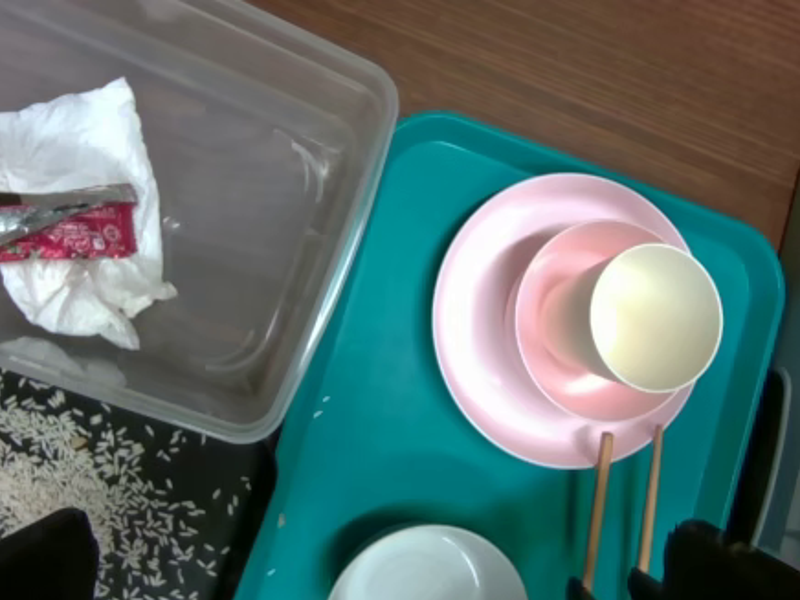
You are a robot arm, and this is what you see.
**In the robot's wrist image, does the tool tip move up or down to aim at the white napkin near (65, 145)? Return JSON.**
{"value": "up"}

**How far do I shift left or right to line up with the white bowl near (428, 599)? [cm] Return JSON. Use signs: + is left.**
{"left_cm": -2.8}

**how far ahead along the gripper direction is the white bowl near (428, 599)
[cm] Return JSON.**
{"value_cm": 19.1}

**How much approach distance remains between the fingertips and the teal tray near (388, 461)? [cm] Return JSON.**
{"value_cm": 23.1}

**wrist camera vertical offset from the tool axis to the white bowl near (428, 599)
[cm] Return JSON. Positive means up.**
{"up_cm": -24.3}

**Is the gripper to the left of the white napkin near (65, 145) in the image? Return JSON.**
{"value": false}

